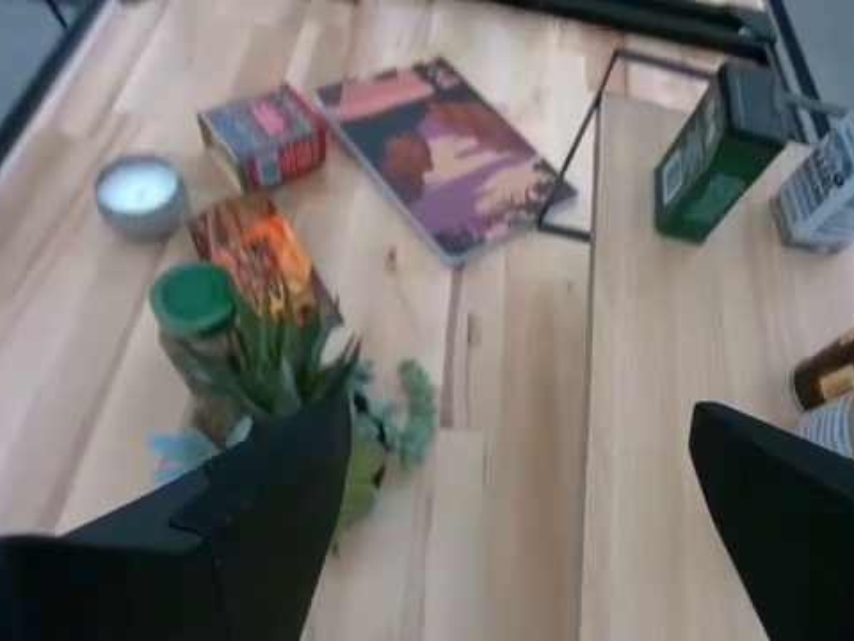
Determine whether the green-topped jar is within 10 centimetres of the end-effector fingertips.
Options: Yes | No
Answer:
No
